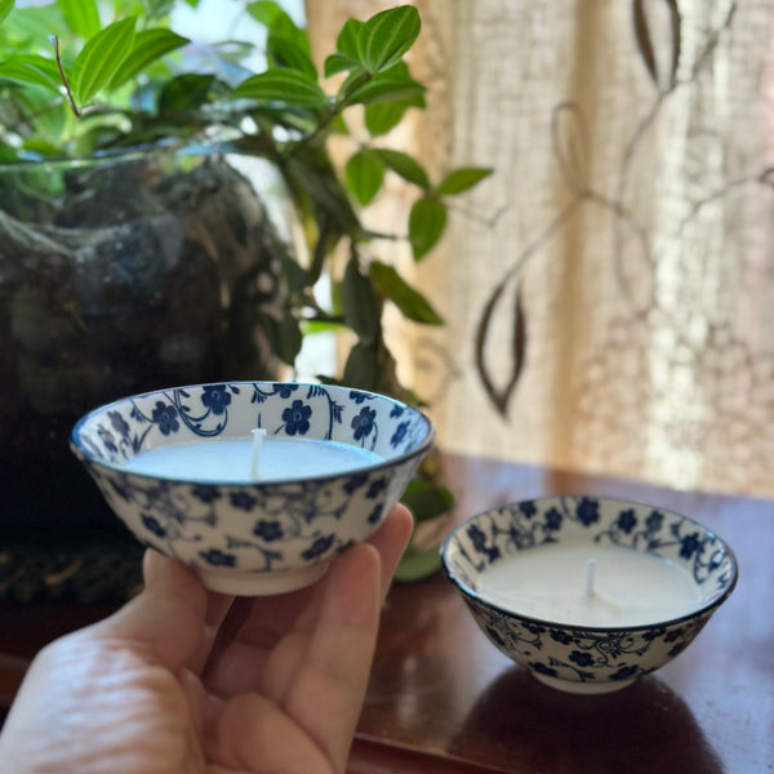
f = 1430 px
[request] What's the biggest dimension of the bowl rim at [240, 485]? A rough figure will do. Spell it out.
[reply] One hundred ten millimetres.
